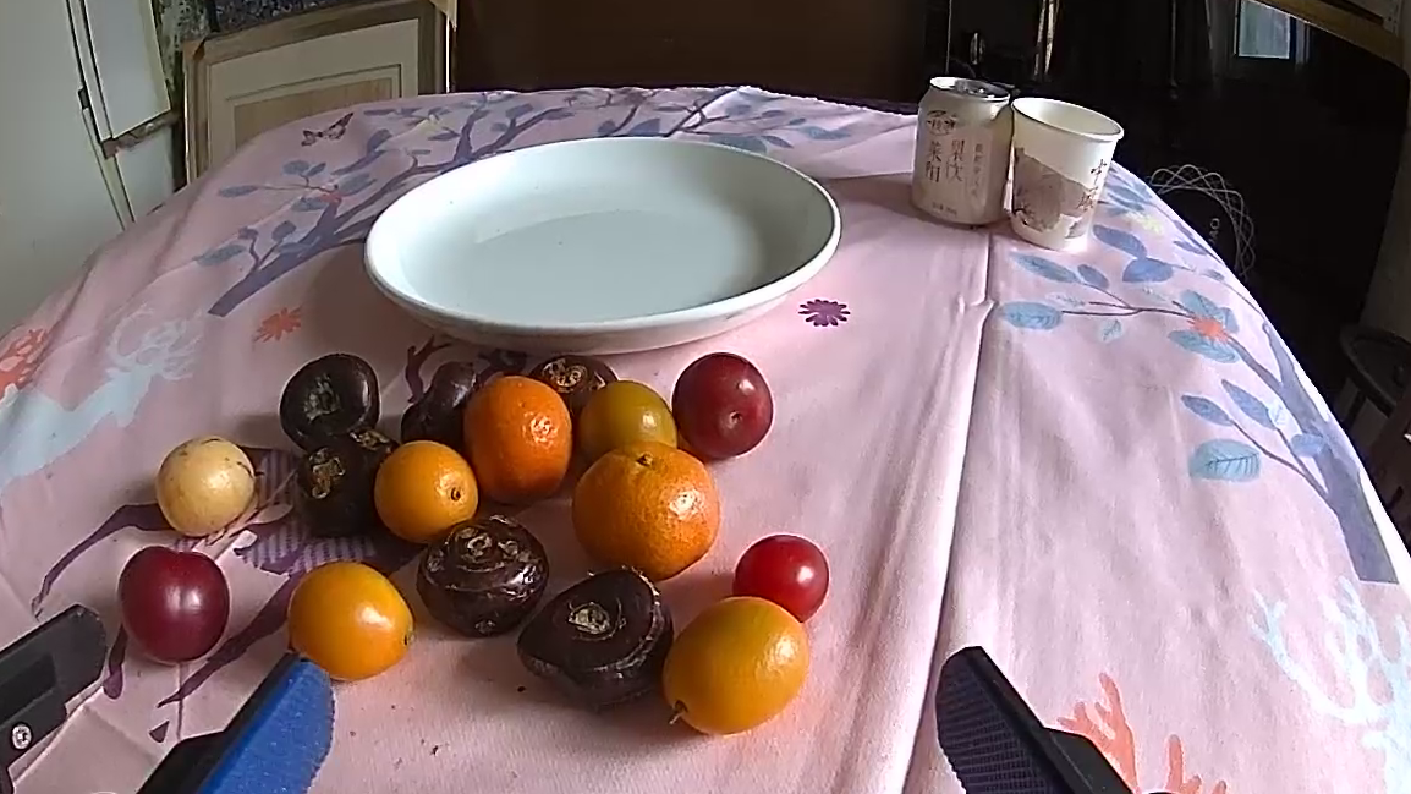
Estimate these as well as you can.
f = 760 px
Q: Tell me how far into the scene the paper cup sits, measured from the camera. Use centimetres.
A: approximately 36.7cm
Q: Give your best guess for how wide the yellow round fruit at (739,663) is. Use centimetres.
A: approximately 4.0cm
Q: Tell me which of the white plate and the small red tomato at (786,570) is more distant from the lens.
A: the white plate
